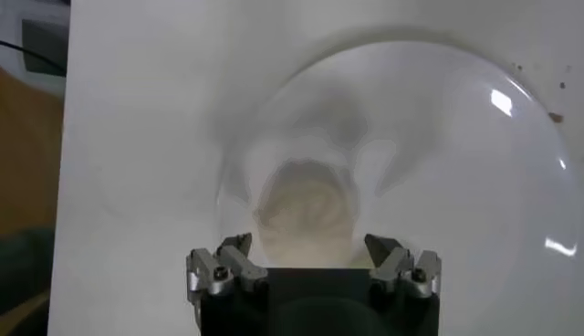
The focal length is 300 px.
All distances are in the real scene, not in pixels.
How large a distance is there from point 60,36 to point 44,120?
341 millimetres

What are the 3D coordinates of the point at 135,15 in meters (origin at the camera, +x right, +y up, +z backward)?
(-0.140, 0.136, -0.263)

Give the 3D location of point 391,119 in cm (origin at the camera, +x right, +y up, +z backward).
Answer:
(8.4, 4.6, -26.6)

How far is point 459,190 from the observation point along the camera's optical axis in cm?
27.7

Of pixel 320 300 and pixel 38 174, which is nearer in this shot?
pixel 320 300

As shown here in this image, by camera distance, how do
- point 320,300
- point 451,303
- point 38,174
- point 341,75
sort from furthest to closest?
1. point 38,174
2. point 451,303
3. point 341,75
4. point 320,300

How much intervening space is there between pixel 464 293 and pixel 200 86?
311 mm

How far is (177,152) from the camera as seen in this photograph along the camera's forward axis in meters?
0.27

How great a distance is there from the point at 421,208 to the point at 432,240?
33mm

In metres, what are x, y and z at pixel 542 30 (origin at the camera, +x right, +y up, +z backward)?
(0.225, 0.128, -0.274)

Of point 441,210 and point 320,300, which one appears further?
point 441,210

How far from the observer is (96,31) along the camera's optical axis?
0.864 feet

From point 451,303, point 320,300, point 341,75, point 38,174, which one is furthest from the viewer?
point 38,174

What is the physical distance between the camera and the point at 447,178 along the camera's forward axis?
0.28 meters

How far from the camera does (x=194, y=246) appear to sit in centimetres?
27.9

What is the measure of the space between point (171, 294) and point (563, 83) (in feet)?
1.36

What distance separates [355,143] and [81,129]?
245mm

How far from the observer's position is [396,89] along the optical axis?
0.851ft

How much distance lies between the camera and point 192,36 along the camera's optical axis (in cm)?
26.5

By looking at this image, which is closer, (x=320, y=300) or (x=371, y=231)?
(x=320, y=300)

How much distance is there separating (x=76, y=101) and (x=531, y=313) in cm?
46.7

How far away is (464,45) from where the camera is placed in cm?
27.3

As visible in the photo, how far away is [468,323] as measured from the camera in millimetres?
288
